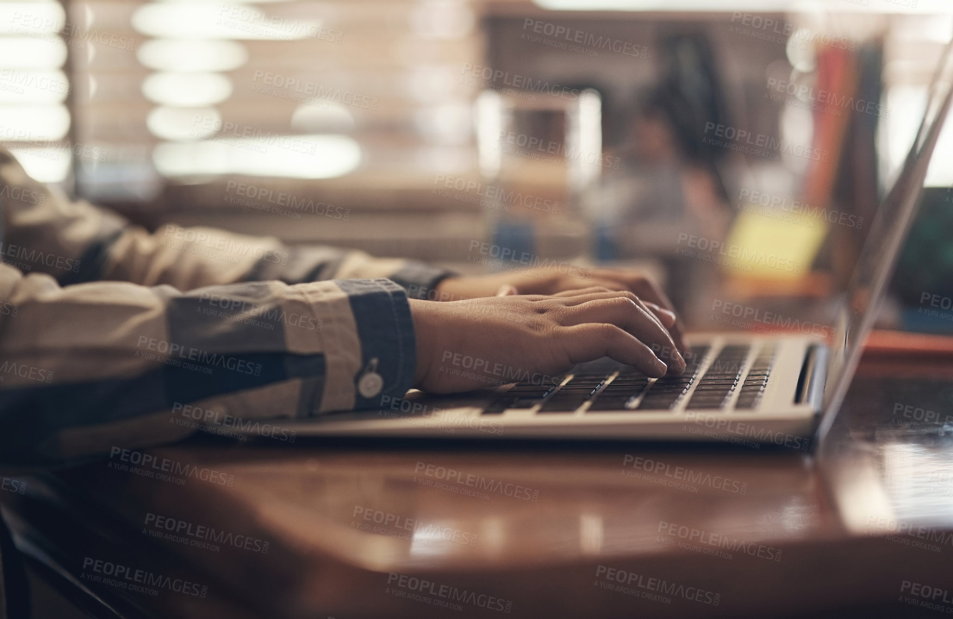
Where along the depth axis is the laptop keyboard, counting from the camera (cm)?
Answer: 42.5 cm.
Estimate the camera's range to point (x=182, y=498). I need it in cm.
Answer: 35.7 cm.
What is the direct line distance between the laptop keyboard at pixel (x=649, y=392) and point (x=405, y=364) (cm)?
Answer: 9.2 cm.
